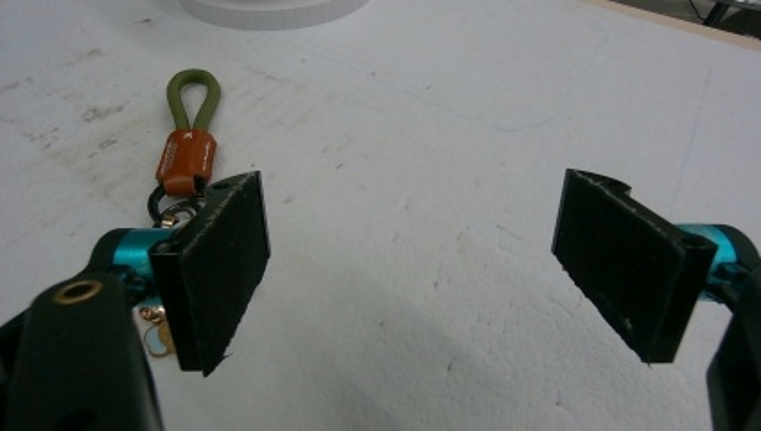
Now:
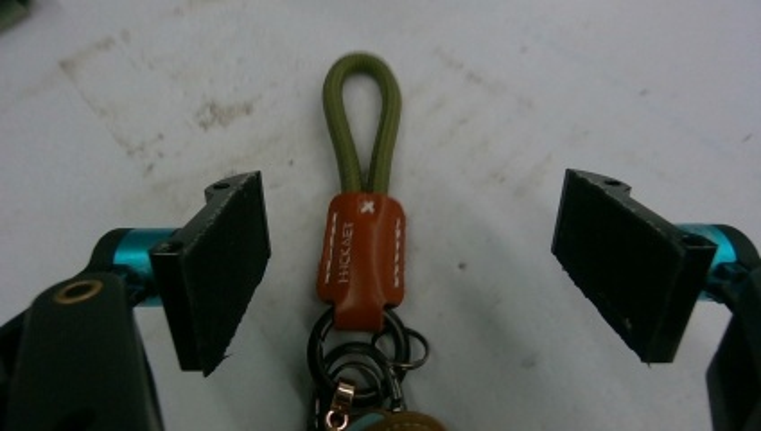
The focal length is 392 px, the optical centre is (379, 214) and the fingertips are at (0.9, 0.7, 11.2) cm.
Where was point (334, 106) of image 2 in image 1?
[175, 99]
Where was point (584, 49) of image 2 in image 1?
[341, 57]
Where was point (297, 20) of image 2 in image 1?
[155, 60]
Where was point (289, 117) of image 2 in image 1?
[148, 110]
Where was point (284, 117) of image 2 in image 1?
[145, 110]
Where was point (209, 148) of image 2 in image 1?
[91, 131]
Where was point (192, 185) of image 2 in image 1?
[78, 151]
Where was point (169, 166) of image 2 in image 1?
[62, 143]
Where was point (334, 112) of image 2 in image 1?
[175, 102]
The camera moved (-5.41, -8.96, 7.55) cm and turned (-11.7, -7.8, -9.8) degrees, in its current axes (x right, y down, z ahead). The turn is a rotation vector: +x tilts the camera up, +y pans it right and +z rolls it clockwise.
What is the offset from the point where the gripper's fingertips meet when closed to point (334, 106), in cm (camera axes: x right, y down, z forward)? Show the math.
Same point in image 1: (175, 99)
Lens distortion: small
With the camera's turn undone = (175, 99) rotated by (11.7, 7.8, 9.8) degrees = (253, -16)
Parallax in y = -16 - 106 = -122 px
Pixels from centre = -16 - 214 = -230 px
Depth = (focal length * move down - pixels from centre * move ahead) / parallax = (392 * (-8.96) - (-230) * 7.55) / (-122) = (-3512.32 - (-1736.5)) / (-122) = -1775.82 / (-122) = 14.6 cm
Right of the camera = (x - centre x) * depth / focal length = (334 - 379) * 14.6 / 392 = -1.7 cm
Down from the camera = (y - centre y) * depth / focal length = (106 - 214) * 14.6 / 392 = -4.0 cm
Offset = (right, down, depth) - fingertips = (-1.7, -4.0, 14.6) - (0.9, 0.7, 11.2) = (-2.6, -4.7, 3.4) cm
Between the fingers? no
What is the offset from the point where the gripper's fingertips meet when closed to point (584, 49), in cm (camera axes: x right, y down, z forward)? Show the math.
Same point in image 1: (341, 57)
Lens distortion: small
With the camera's turn undone = (341, 57) rotated by (11.7, 7.8, 9.8) degrees = (431, -46)
Parallax in x = 431 - 584 = -153 px
Pixels from centre = 431 - 379 = 52 px
Depth = (focal length * move right - pixels from centre * move ahead) / parallax = (392 * (-5.41) - 52 * 7.55) / (-153) = (-2120.72 - 392.6) / (-153) = -2513.32 / (-153) = 16.4 cm
Right of the camera = (x - centre x) * depth / focal length = (584 - 379) * 16.4 / 392 = 8.6 cm
Down from the camera = (y - centre y) * depth / focal length = (49 - 214) * 16.4 / 392 = -6.9 cm
Offset = (right, down, depth) - fingertips = (8.6, -6.9, 16.4) - (0.9, 0.7, 11.2) = (7.7, -7.6, 5.2) cm
Between the fingers? no
